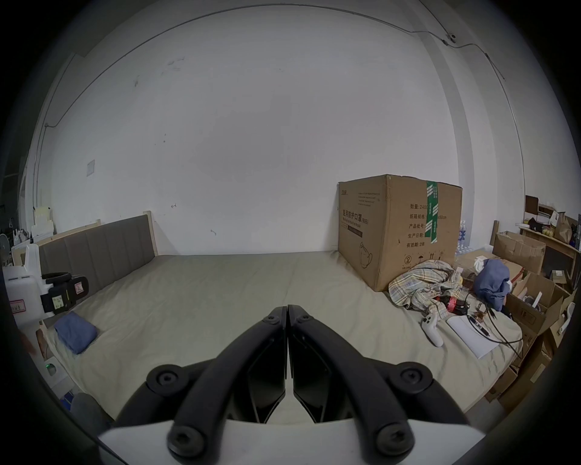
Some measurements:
What depth would a depth sensor at the camera report for the crumpled plaid shirt @ 421,283? Round it. Answer in a sentence.
Along the camera's viewing axis, the crumpled plaid shirt @ 421,283 is 55 centimetres out.
What depth would a depth sensor at the camera report for the spot at pixel 238,111? Round it. Answer in a sentence.
Along the camera's viewing axis, the spot at pixel 238,111 is 101 centimetres out.
What depth would a depth sensor at the camera report for the spot at pixel 382,301? Round it. Answer in a sentence.
Along the camera's viewing axis, the spot at pixel 382,301 is 59 centimetres out.
What depth would a depth sensor at the camera report for the spot at pixel 325,166? Round it. Answer in a sentence.
Along the camera's viewing axis, the spot at pixel 325,166 is 113 centimetres out.
What depth would a depth sensor at the camera report for the spot at pixel 304,117? Round it. Answer in a sentence.
Along the camera's viewing axis, the spot at pixel 304,117 is 104 centimetres out.
What depth would a depth sensor at the camera report for the spot at pixel 429,310? Round it. Answer in a sentence.
Along the camera's viewing axis, the spot at pixel 429,310 is 43 centimetres out.
